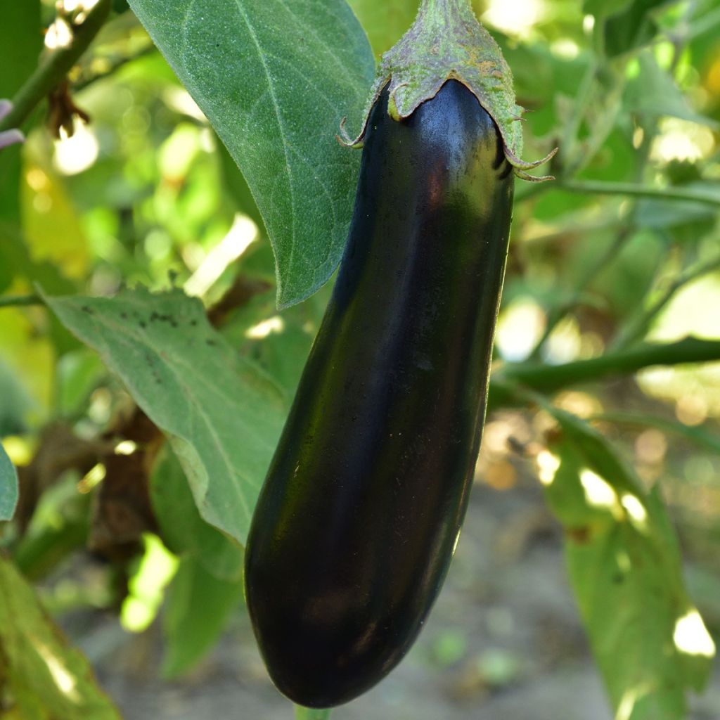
Question: Judging by the image, how wide do you think the eggplant is?
Answer: About 53 mm.

